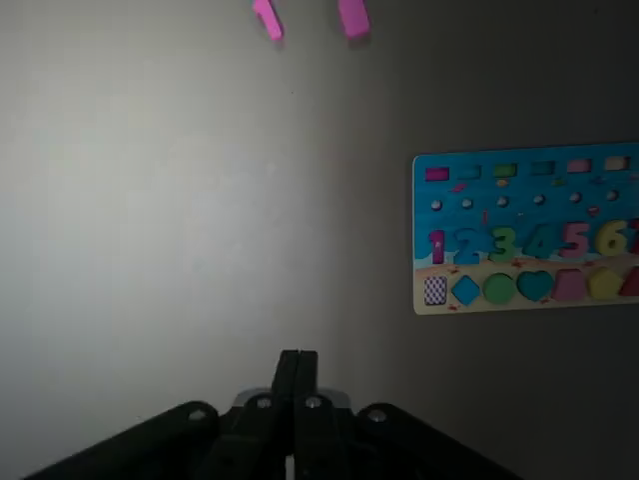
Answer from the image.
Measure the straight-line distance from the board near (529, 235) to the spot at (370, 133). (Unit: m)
Close to 0.205 meters.
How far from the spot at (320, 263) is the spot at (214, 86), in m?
Just about 0.212 meters.
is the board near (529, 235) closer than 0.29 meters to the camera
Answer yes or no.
No
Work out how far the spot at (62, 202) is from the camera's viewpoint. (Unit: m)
About 0.414 meters from the camera.
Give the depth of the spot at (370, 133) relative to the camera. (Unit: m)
It's roughly 0.395 meters from the lens.
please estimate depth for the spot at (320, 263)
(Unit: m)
About 0.429 meters.
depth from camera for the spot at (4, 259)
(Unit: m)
Estimated at 0.431 meters.
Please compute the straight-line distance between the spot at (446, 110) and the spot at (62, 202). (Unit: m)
Close to 0.415 meters.
